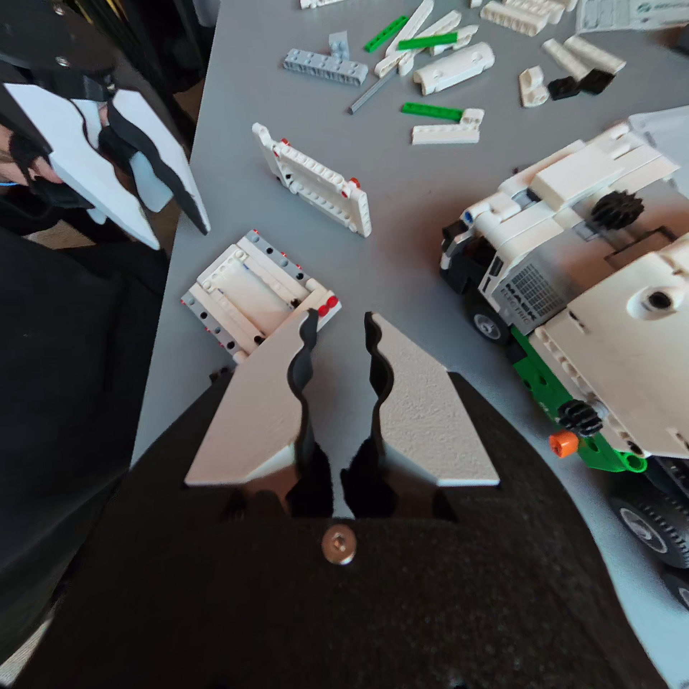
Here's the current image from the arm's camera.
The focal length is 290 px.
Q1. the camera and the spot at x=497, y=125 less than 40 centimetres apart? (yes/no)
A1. Yes.

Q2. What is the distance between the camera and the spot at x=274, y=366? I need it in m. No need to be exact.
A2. 0.10 metres.

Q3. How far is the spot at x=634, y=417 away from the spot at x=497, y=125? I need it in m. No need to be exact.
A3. 0.23 metres.

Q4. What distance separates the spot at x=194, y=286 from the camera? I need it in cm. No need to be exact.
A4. 21 centimetres.

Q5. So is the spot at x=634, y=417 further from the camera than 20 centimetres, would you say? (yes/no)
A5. No.

